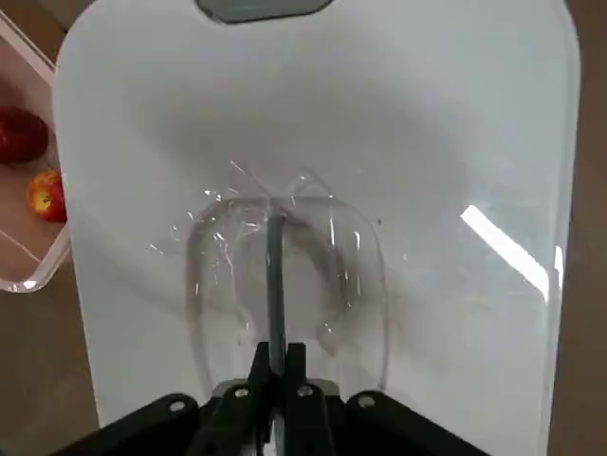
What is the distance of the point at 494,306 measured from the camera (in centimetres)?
16.8

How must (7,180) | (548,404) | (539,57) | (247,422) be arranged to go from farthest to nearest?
1. (7,180)
2. (548,404)
3. (539,57)
4. (247,422)

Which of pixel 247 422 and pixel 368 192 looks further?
pixel 368 192

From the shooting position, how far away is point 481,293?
6.61 inches

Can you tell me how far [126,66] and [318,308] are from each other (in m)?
0.141

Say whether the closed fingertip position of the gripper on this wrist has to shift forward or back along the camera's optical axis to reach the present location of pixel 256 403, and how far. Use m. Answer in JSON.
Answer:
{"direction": "back", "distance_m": 0.049}

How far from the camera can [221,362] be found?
0.185 metres

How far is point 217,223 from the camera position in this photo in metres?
0.176

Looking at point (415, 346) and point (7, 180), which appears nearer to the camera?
point (415, 346)

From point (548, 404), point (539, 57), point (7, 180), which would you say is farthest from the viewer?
point (7, 180)

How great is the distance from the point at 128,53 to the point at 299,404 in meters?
0.160

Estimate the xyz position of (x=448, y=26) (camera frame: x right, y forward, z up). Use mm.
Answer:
(59, 150, 84)

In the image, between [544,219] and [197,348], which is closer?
[544,219]

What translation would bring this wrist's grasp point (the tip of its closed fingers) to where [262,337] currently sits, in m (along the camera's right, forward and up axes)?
(-0.012, 0.025, 0.001)

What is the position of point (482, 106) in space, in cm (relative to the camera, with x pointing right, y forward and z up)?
(7.5, 15.4, 5.2)

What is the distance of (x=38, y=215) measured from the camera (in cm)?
45.6

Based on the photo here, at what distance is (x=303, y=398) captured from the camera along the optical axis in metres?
0.104

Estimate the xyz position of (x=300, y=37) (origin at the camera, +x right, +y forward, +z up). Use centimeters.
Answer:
(-0.2, 15.5, 8.1)

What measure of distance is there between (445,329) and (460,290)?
0.065 ft

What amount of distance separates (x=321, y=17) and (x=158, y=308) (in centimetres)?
15.3

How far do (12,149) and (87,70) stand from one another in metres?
0.391

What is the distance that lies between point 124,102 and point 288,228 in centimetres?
9.4

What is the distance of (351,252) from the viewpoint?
0.566 feet

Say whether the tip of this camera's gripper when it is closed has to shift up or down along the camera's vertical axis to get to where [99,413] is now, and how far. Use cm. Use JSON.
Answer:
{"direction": "down", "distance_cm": 4.7}

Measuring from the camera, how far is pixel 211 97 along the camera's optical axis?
16.4 cm

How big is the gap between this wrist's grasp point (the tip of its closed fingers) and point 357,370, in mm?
45

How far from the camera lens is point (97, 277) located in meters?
0.183
